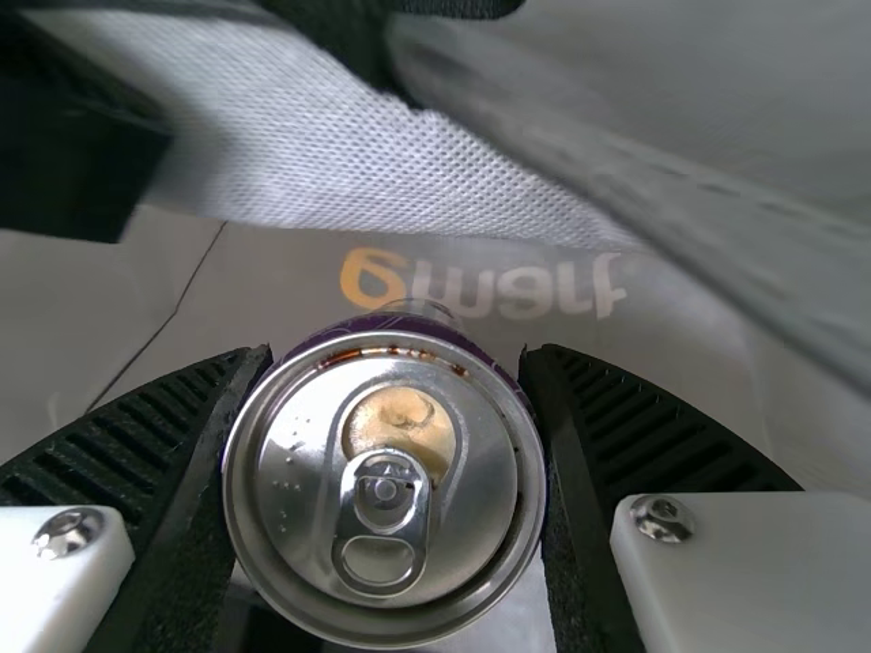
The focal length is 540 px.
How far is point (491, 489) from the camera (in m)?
0.092
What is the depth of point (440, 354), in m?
0.091
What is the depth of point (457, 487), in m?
0.092
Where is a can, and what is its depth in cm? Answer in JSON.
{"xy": [385, 461], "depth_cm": 8.8}
